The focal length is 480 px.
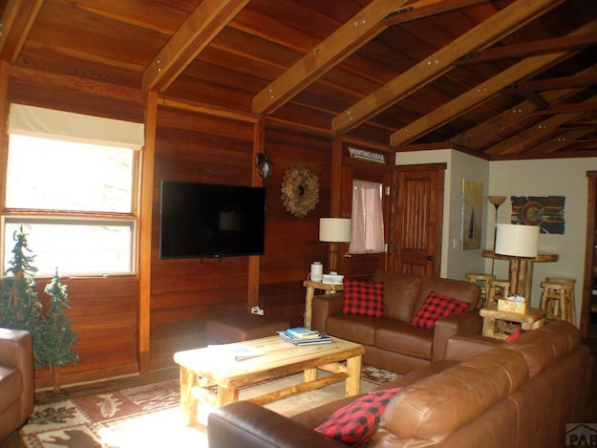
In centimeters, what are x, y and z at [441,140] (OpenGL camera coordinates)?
(221, 128, -744)

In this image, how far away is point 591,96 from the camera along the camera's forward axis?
795cm

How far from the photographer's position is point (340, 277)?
17.5 feet

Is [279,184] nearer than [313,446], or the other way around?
[313,446]

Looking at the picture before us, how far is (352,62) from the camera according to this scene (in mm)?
4977

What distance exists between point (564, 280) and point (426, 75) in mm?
3392

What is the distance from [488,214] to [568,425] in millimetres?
5522

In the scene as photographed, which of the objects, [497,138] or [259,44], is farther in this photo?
[497,138]

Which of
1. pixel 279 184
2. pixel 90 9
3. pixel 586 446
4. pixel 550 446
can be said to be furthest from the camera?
pixel 279 184

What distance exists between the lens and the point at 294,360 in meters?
3.12

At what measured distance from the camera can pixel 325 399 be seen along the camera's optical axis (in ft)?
11.9

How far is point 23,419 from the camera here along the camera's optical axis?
2.90 m

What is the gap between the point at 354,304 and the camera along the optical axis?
15.8 feet

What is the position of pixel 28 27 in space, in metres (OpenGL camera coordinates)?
(-1.79, 1.30, -3.19)

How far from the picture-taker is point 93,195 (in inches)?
158

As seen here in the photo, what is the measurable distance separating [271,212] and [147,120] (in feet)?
5.50

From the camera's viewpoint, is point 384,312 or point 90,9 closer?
point 90,9

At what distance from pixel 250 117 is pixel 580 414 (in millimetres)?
3782

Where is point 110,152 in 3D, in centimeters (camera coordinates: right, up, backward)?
(-160, 61, -409)

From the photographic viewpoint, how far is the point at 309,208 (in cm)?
563

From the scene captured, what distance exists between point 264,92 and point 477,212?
394cm

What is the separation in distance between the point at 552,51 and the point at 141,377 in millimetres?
4997

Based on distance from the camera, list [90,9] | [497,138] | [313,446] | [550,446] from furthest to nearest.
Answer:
[497,138], [90,9], [550,446], [313,446]
